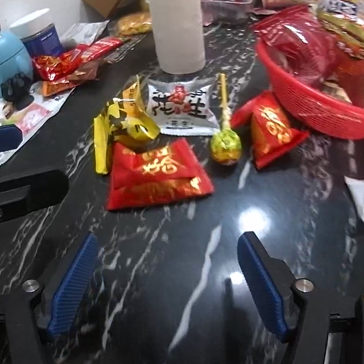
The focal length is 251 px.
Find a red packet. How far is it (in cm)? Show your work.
Position in the image: (156, 175)
Opposite edges: (110, 177), (203, 169)
Size in the image = √((203 − 110)² + (177 − 169)²) = 93 px
Real size ≈ 7.1 cm
Depth = focal length × real size / size in the image = 251 × 7.1 / 93 = 19.2 cm
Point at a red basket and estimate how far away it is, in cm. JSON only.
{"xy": [328, 117], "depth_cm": 17.6}
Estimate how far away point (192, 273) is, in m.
0.151
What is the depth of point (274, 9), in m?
0.446
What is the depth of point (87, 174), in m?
0.215
